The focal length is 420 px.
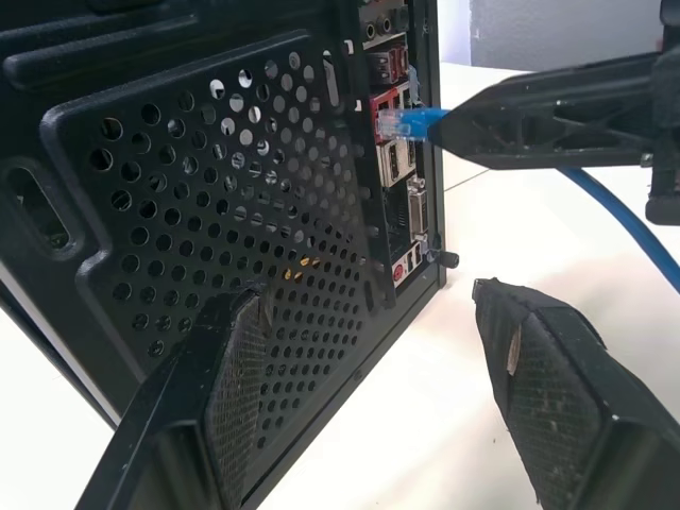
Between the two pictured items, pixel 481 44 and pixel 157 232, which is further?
pixel 481 44

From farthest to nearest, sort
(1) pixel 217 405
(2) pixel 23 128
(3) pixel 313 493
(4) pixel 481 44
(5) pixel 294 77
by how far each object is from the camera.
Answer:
1. (4) pixel 481 44
2. (3) pixel 313 493
3. (5) pixel 294 77
4. (2) pixel 23 128
5. (1) pixel 217 405

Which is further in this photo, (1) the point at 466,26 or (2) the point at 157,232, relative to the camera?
(1) the point at 466,26

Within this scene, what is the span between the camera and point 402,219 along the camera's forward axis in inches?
8.49

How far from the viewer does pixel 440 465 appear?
17.6 centimetres

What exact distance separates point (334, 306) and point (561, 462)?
12.5 cm

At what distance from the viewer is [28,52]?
82 millimetres

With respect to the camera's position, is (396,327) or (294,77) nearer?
(294,77)

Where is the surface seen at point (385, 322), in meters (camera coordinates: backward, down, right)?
(-0.223, 0.034, 0.024)

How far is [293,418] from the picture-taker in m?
0.18

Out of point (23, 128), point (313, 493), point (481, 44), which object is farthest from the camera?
point (481, 44)

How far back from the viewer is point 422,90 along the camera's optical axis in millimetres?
197

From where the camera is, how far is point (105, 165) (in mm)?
98

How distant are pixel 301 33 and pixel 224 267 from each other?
78mm

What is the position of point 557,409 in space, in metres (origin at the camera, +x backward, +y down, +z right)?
(-0.066, 0.024, 0.035)

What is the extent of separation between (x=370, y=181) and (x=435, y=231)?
81mm

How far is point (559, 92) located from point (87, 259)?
130 mm

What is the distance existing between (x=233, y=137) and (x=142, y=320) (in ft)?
0.19

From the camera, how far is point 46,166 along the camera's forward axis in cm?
8.9

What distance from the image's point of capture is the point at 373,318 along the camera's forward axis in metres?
0.21

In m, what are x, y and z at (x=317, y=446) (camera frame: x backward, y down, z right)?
(-0.192, 0.087, -0.010)

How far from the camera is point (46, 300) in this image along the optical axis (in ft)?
0.31

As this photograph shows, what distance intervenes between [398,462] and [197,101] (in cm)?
16.1
